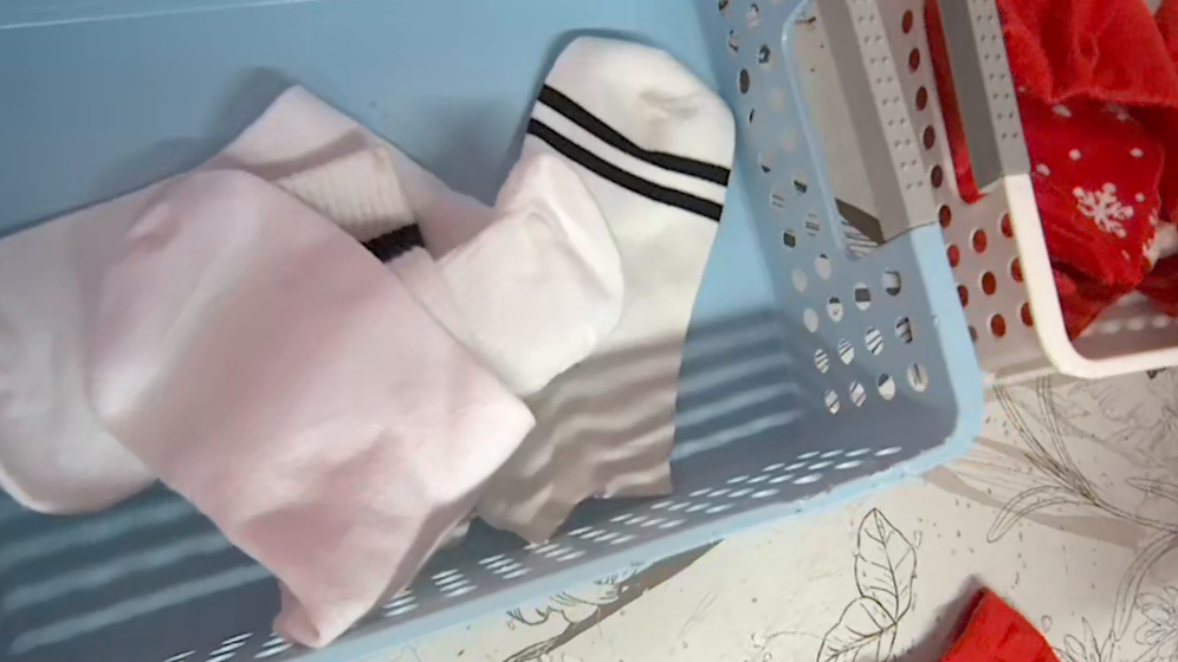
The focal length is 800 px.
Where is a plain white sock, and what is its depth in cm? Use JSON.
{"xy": [284, 383], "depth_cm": 21.4}
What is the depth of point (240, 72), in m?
0.266
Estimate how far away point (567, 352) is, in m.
0.263
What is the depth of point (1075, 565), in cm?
35.1
